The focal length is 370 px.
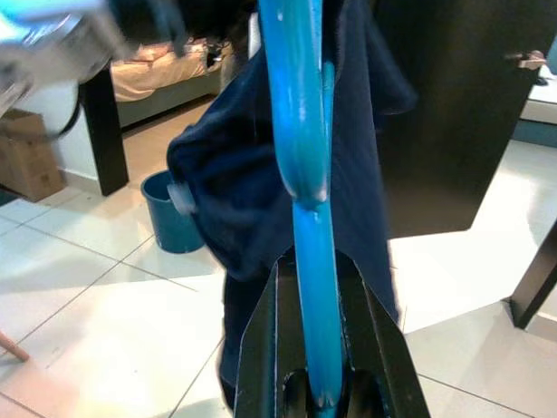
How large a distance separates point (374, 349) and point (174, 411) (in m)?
1.085

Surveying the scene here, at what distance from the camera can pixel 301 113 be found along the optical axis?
0.196 feet

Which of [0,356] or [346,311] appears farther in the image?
[0,356]

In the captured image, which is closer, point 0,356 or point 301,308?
point 301,308

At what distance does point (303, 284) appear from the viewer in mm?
66

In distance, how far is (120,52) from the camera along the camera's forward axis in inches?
8.26

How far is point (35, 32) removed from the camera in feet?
0.606

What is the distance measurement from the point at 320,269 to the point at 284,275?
1.8 centimetres

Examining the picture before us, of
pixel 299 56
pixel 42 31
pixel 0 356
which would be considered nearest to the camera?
pixel 299 56

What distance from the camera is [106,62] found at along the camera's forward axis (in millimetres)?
213

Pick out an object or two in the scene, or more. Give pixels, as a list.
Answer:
- blue bucket [169,218]

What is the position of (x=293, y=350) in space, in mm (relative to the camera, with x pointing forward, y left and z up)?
(67, -3, -26)

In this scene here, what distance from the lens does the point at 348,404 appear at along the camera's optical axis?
67 mm

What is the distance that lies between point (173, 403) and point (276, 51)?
1123mm

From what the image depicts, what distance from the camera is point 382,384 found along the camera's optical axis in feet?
0.208

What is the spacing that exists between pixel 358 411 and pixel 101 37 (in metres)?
0.217

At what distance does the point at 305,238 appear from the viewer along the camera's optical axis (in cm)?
6.5

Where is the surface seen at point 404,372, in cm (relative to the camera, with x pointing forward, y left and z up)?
(6.8, -2.3, -3.0)
